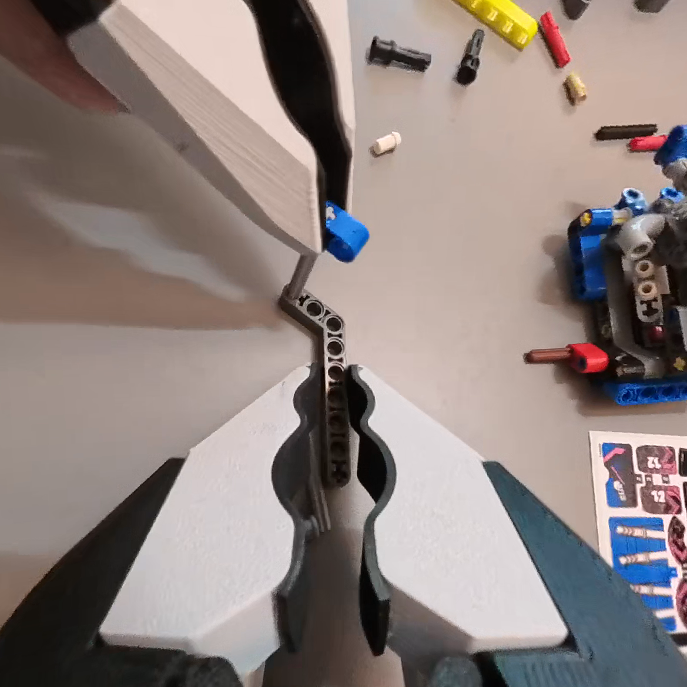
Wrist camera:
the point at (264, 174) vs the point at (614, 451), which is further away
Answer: the point at (614, 451)
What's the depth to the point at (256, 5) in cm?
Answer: 10.2 cm
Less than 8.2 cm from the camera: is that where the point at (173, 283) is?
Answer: no
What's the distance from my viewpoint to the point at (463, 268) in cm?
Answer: 18.5 cm
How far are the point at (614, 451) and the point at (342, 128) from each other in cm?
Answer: 15.1 cm
